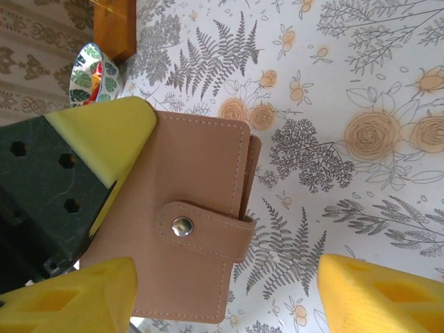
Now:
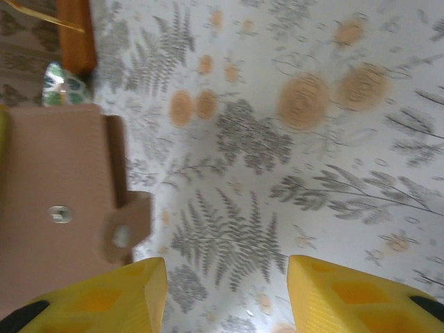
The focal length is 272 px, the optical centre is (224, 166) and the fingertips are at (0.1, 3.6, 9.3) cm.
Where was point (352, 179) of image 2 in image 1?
[414, 213]
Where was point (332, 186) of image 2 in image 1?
[392, 216]
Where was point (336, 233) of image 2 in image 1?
[389, 259]
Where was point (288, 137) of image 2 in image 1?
[351, 163]
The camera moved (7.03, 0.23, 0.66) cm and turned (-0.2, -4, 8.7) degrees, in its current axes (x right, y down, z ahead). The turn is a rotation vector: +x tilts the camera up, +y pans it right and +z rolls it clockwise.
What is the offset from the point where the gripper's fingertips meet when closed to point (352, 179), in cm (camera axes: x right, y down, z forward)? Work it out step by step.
Match in image 1: (414, 213)
Lens distortion: small
Corrected for the turn = (414, 213) rotated by (0.2, 4, -8.7) degrees = (449, 182)
Parallax in x = 449 - 352 = 97 px
Pixels from centre = 449 - 224 = 225 px
Depth = (focal length * move right - pixels from centre * move ahead) / parallax = (272 * 7.03 - 225 * 0.66) / 97 = (1912.16 - 148.5) / 97 = 1763.66 / 97 = 18.2 cm
Right of the camera = (x - centre x) * depth / focal length = (352 - 224) * 18.2 / 272 = 8.6 cm
Down from the camera = (y - centre y) * depth / focal length = (179 - 166) * 18.2 / 272 = 0.9 cm
From the fingertips = (right, down, depth) - fingertips = (8.6, 0.9, 18.2) - (0.1, 3.6, 9.3) = (8.5, -2.7, 8.9) cm
Is that point where the fingertips would close? no
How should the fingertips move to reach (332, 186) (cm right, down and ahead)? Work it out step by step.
Match in image 1: (392, 216)
Lens distortion: small
Corrected for the turn = (392, 216) rotated by (0.2, 4, -8.7) degrees = (425, 189)
Parallax in x = 425 - 332 = 93 px
Pixels from centre = 425 - 224 = 201 px
Depth = (focal length * move right - pixels from centre * move ahead) / parallax = (272 * 7.03 - 201 * 0.66) / 93 = (1912.16 - 132.66) / 93 = 1779.5 / 93 = 19.1 cm
Right of the camera: about 7.7 cm
Down from the camera: about 1.5 cm
From the fingertips = (right, down, depth) - fingertips = (7.7, 1.5, 19.1) - (0.1, 3.6, 9.3) = (7.6, -2.1, 9.8) cm
Is that point where the fingertips would close? no
